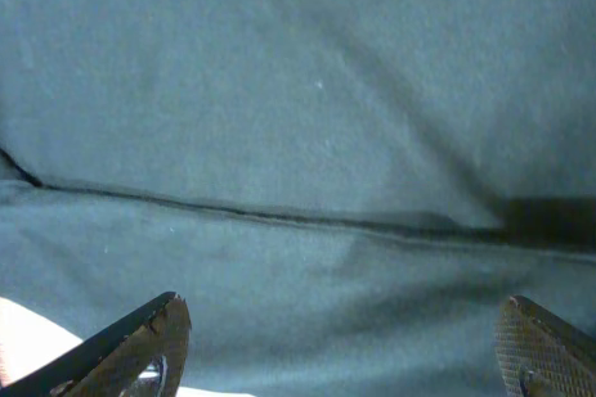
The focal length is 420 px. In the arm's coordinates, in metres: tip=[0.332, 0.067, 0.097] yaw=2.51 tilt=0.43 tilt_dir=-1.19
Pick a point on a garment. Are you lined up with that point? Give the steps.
Garment: at (352, 134)
Going straight down, the gripper lands at: (426, 195)
Error right in the image: about -0.037 m
Error up in the image: about 0.026 m
Image right, in the arm's axes = (cos(yaw), sin(yaw)) = (cos(2.51), sin(2.51)) = (-0.807, 0.590)
Image up, in the arm's axes = (-sin(yaw), cos(yaw)) = (-0.590, -0.807)
Move = error right * image right + error up * image up = -0.037 * (-0.807, 0.590) + 0.026 * (-0.590, -0.807) = (0.015, -0.043) m
Target = tip + move = (0.332, 0.067) + (0.015, -0.043) = (0.347, 0.024) m
Length of the move = sqrt(0.015^2 + (-0.043)^2) = 0.046 m
Lined up (within 0.02 m)? 0.046 >= 0.02, so no
